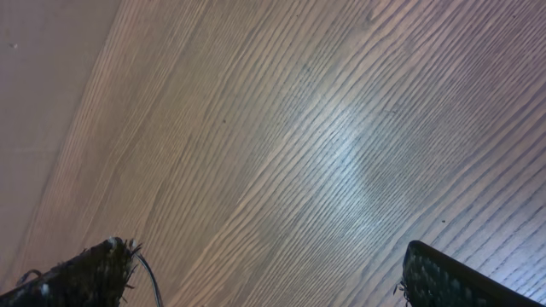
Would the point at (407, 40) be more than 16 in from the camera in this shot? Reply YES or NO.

NO

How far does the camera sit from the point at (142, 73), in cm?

Maybe 44.5 cm.

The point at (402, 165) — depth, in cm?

28.6 cm from the camera.

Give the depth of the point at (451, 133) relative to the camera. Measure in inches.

I'd estimate 10.5 in.

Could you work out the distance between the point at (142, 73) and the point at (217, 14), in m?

Around 0.160 m, point to point.

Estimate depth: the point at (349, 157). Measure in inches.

Roughly 12.2 in from the viewpoint.

